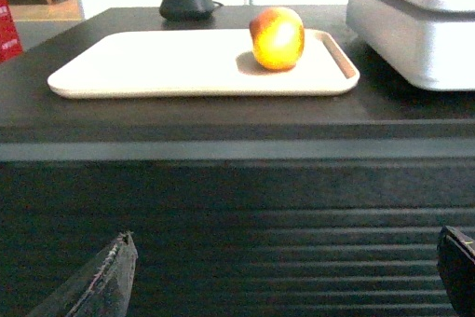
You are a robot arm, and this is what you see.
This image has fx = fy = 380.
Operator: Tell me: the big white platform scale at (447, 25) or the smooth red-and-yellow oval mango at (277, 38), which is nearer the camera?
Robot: big white platform scale
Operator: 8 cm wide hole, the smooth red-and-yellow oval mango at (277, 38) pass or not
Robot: Yep.
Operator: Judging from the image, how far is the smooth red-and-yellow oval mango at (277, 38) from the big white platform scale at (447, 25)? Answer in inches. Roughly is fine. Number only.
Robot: 6
